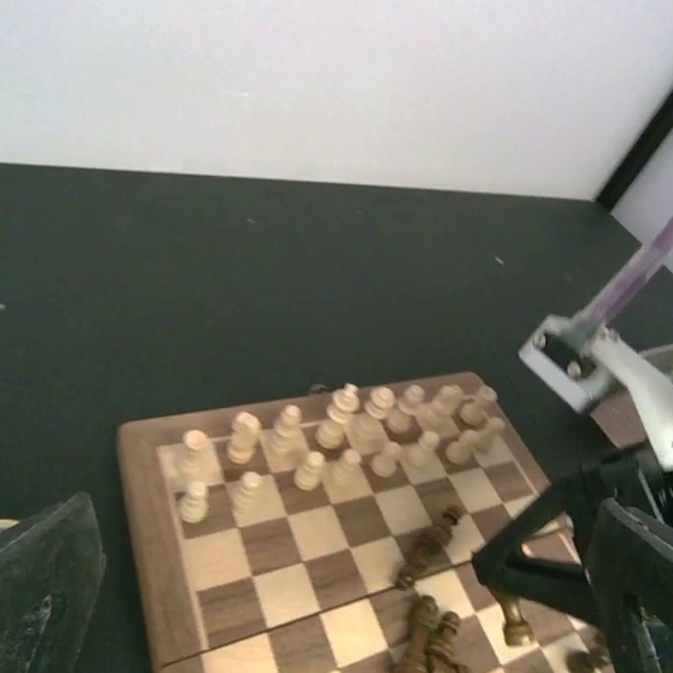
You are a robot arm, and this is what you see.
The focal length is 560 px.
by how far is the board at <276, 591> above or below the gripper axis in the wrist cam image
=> 7.2 inches down
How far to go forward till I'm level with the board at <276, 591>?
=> 5.6 inches
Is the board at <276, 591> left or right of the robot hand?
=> left
